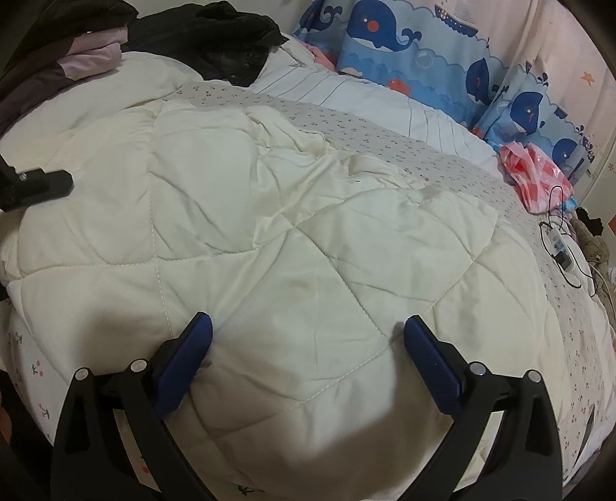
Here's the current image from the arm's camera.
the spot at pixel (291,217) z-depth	15cm.
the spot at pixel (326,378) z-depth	9cm.
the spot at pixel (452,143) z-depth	55cm.
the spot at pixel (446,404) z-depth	6cm.
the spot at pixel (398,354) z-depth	10cm.
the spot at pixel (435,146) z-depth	51cm.
